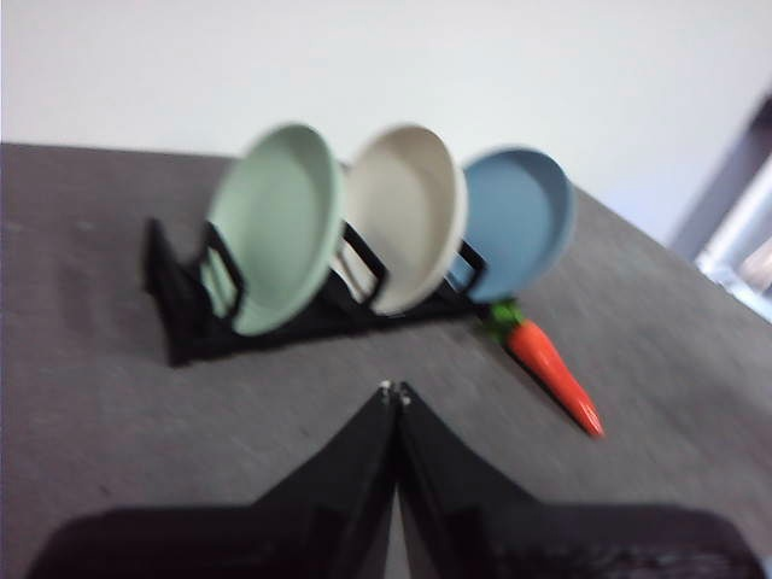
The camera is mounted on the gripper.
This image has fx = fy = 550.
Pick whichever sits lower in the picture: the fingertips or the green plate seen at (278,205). the fingertips
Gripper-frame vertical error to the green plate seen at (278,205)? down by 3.8 cm
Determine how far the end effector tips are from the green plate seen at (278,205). 43.0 cm
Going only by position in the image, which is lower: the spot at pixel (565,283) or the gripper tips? the gripper tips
